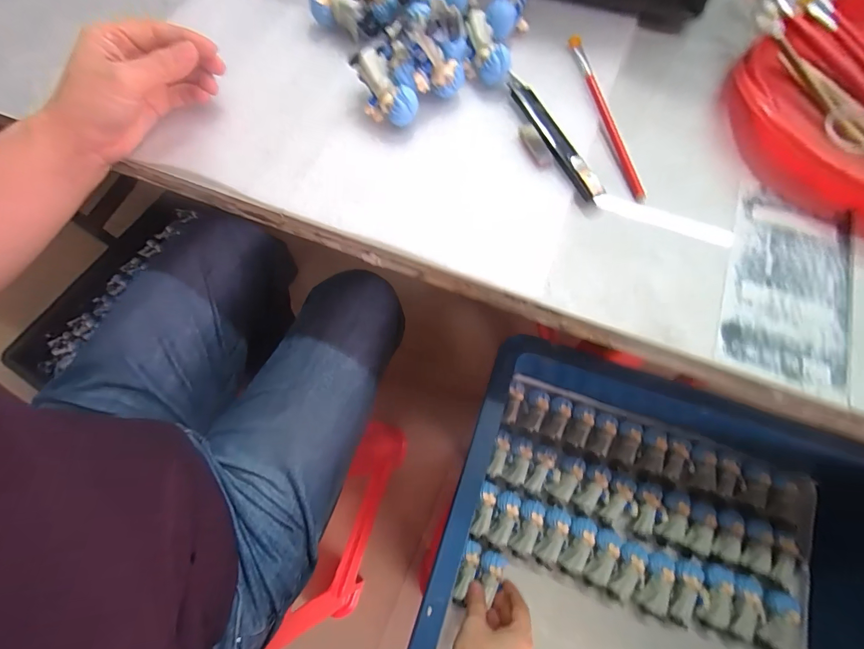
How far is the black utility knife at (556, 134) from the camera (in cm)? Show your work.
Edges: (508, 76), (595, 196)
True size parallel to the image plane ≈ 11.8 cm
Size in the image = sqrt((595 - 508)^2 + (196 - 76)^2) = 148 px
Focal length ≈ 390 px
Depth = focal length * true size / size in the image = 390 * 11.8 / 148 = 31.1 cm
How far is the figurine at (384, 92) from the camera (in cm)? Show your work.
Edges: (352, 57), (410, 123)
True size parallel to the image plane ≈ 6.9 cm
Size in the image = sqrt((410 - 352)^2 + (123 - 57)^2) = 88 px
Depth = focal length * true size / size in the image = 390 * 6.9 / 88 = 30.6 cm
